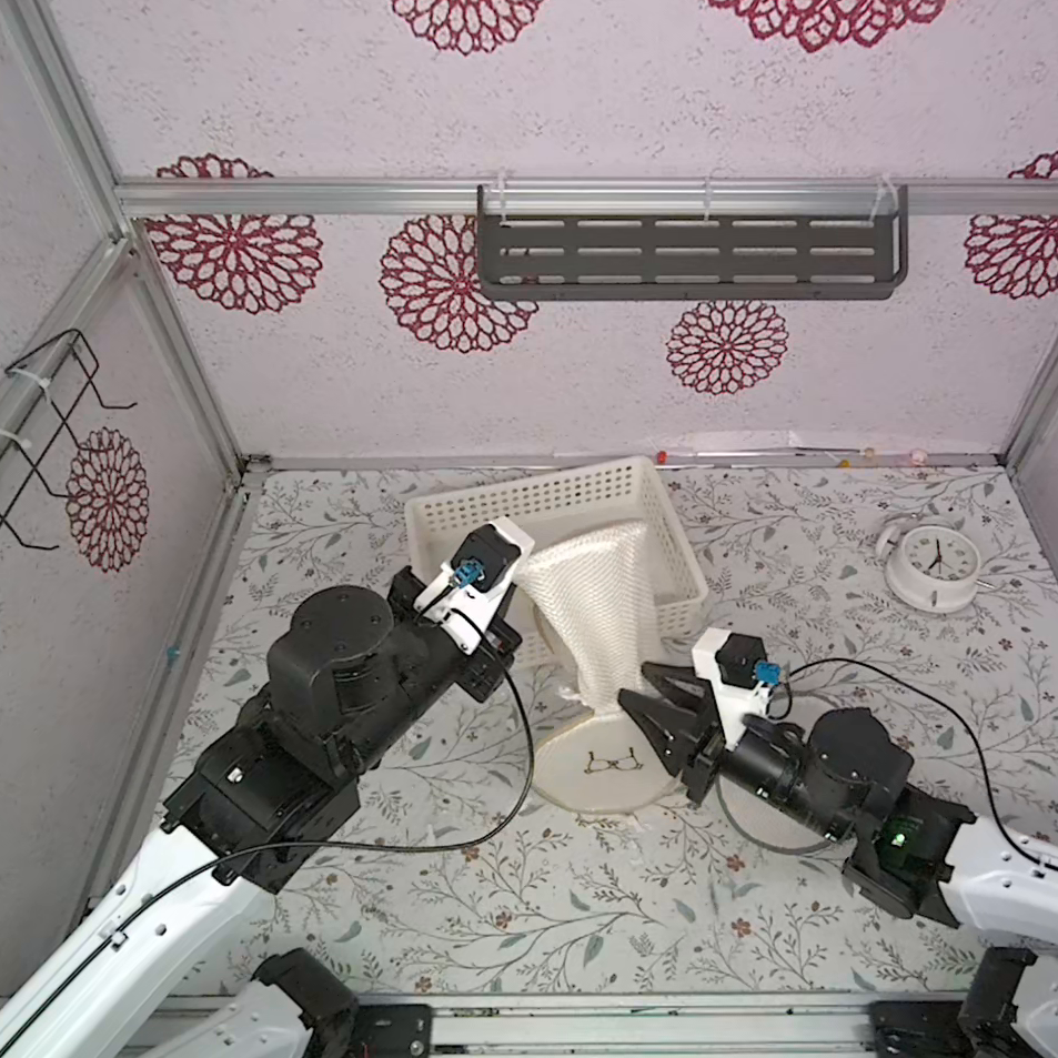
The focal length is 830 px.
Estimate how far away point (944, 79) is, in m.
0.88
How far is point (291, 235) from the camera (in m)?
1.00
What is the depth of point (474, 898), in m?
0.84
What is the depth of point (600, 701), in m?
0.70
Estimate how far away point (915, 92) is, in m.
0.89
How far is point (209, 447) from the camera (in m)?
1.22
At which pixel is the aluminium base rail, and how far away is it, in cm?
(974, 1049), 66.2 cm
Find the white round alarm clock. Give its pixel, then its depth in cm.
(931, 568), 105.8 cm
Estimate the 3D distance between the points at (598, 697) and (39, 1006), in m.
0.41
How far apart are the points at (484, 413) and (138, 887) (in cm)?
86.2
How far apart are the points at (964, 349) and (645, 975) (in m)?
0.90
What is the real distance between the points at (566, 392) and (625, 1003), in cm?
77.8
